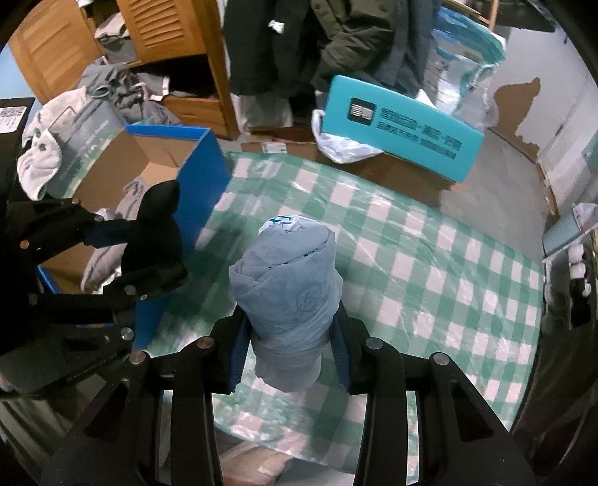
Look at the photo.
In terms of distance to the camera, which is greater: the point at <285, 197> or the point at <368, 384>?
point at <285, 197>

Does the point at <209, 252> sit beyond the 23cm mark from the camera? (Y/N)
Y

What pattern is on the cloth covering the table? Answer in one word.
Checked

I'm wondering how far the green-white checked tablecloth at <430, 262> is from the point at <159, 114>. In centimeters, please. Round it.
108

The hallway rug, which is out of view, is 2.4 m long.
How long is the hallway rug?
2.4 m

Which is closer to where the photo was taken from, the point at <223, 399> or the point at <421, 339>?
point at <223, 399>

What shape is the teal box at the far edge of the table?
A rectangular box

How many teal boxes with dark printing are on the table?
There is one teal box with dark printing.

